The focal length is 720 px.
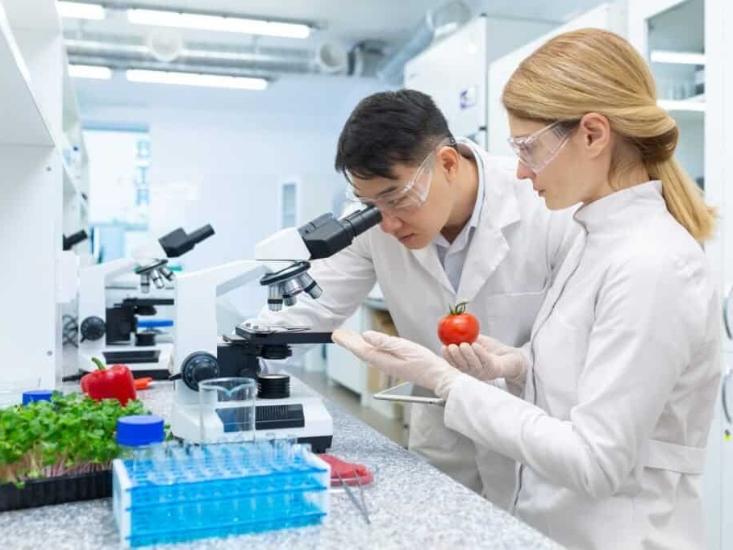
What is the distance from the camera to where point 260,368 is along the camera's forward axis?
1.50 meters

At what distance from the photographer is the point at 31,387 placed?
181 cm

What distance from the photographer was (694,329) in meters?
1.06

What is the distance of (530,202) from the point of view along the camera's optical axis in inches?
68.2

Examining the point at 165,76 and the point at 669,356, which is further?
the point at 165,76

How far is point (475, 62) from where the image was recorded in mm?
3799

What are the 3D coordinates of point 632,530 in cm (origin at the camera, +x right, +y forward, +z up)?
(42, 113, -40)

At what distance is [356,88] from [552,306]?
716 centimetres

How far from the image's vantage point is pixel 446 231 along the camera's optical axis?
5.87 ft

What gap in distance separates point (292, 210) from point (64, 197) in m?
5.01

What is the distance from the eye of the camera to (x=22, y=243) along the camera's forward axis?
184 centimetres

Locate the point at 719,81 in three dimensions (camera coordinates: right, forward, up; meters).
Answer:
(1.10, 2.23, 0.61)

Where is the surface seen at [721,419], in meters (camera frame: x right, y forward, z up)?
(1.11, 2.23, -0.45)

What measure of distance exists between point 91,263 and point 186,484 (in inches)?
136

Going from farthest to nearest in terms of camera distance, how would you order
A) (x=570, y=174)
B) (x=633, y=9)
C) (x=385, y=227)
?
(x=633, y=9) → (x=385, y=227) → (x=570, y=174)

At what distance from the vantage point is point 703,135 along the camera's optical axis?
240 cm

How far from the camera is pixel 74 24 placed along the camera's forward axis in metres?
6.30

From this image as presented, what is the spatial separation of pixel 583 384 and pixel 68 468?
789 millimetres

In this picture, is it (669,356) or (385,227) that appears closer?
(669,356)

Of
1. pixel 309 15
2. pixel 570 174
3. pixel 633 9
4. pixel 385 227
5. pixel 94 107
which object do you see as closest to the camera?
pixel 570 174

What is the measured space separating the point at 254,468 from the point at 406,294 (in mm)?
812

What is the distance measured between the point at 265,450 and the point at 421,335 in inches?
29.4

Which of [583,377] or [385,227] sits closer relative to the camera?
[583,377]
